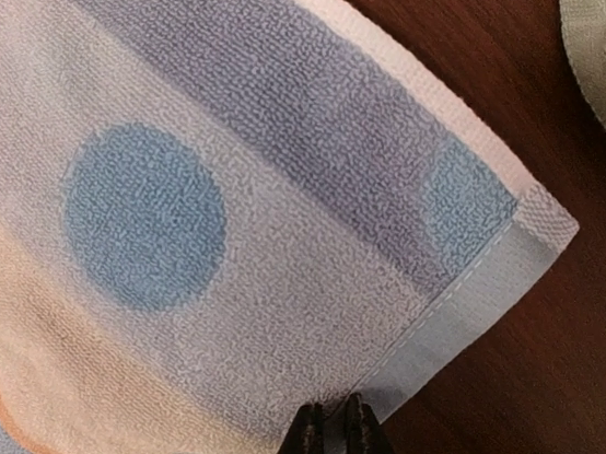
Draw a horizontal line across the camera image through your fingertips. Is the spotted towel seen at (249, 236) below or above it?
The spotted towel seen at (249, 236) appears above the fingertips in the camera image.
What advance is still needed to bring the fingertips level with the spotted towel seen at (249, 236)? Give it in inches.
0.5 in along the approach axis.
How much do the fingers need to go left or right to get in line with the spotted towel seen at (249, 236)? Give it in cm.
Just about 2.0 cm left.
